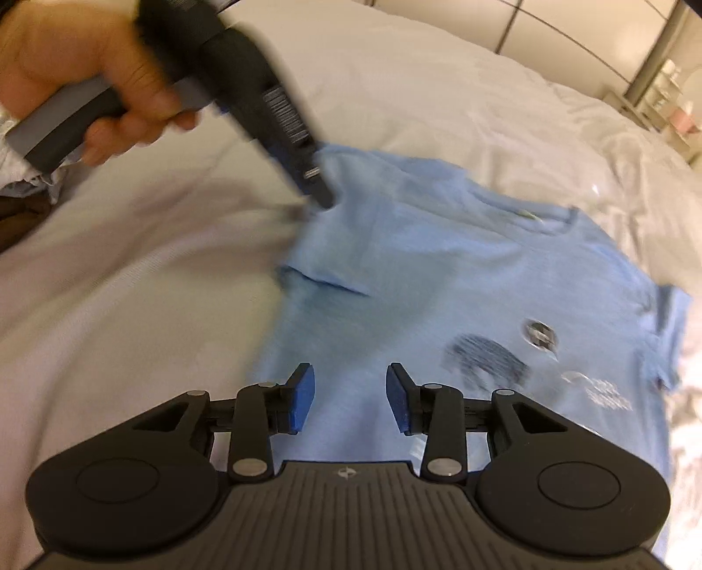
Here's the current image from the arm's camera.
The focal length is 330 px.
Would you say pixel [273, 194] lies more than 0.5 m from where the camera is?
no
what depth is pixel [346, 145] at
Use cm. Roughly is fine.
About 31 cm from the camera.
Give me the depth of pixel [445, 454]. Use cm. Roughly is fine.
Around 6 cm.
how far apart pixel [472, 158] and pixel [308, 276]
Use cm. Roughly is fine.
The distance is about 29 cm.
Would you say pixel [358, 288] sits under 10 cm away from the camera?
no
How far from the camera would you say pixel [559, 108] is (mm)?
Depth: 626 mm.
